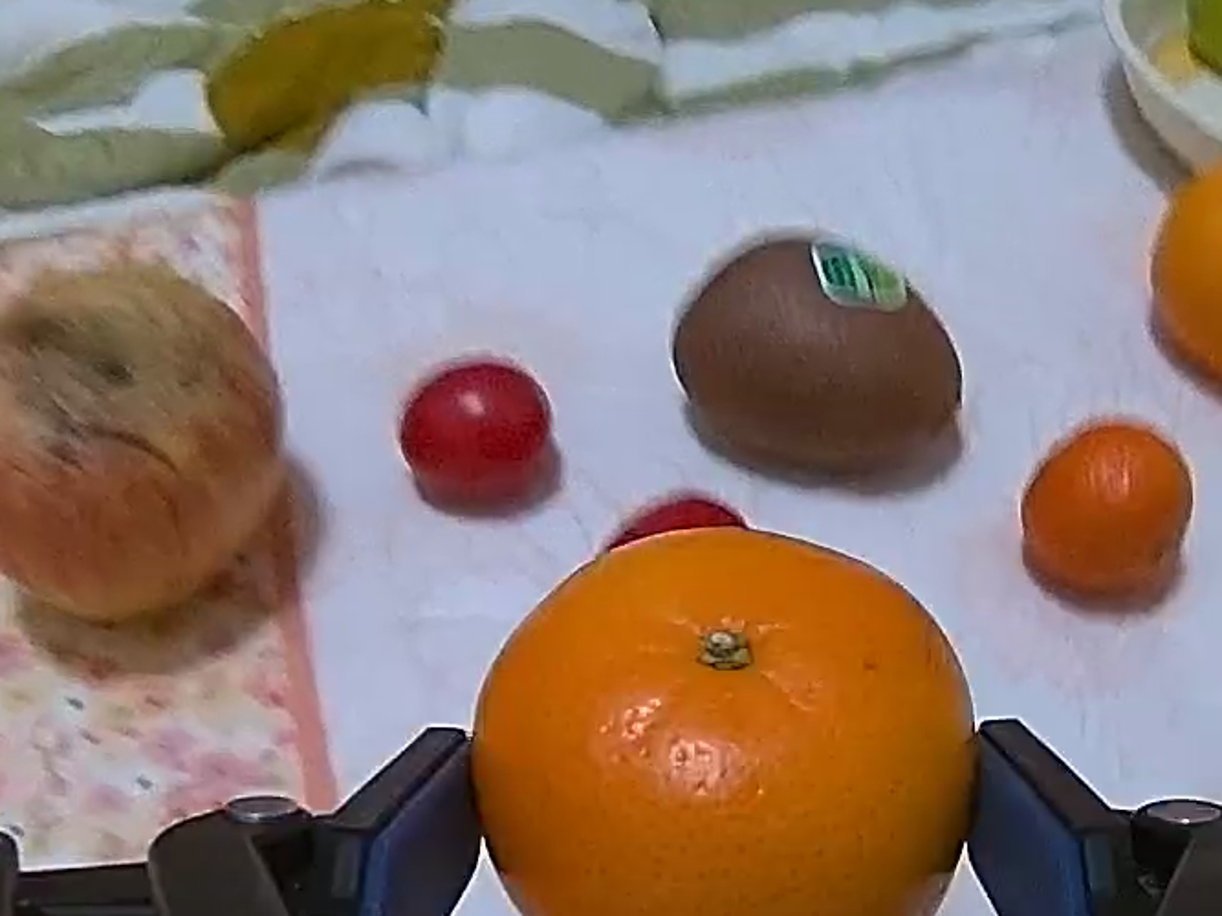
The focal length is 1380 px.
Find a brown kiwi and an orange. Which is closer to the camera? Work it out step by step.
Brown kiwi: pixel (814, 363), depth ≈ 28.9 cm
Orange: pixel (722, 742), depth ≈ 12.9 cm
Depths: 12.9 < 28.9
Closer: orange
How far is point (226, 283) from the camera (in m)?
0.354
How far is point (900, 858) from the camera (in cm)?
13.2
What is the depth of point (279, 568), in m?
0.284
